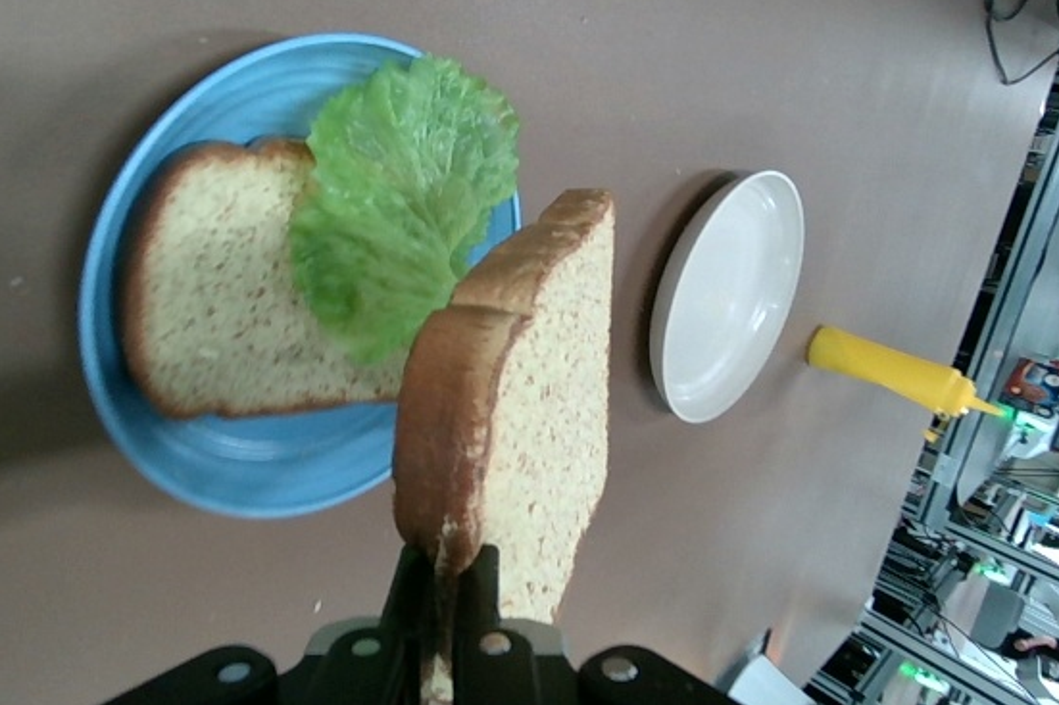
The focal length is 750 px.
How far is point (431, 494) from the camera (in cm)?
14.2
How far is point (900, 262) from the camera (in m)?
0.937
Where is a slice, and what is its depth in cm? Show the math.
Pixel: (221, 337)
Edges: (247, 148), (268, 414)
Size in pixels = √((268 - 247)² + (414 - 148)²) = 267 px
Real size ≈ 10.5 cm
Depth = focal length × real size / size in pixels = 750 × 10.5 / 267 = 29.5 cm
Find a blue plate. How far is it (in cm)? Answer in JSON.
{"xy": [268, 465], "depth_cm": 31.4}
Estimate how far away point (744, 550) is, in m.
0.852
